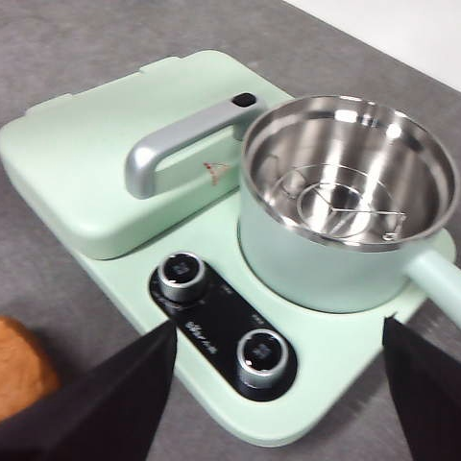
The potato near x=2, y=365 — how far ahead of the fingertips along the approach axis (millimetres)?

133 mm

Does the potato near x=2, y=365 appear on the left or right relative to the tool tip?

Left

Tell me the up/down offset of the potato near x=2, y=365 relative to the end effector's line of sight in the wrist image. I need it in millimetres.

117 mm down

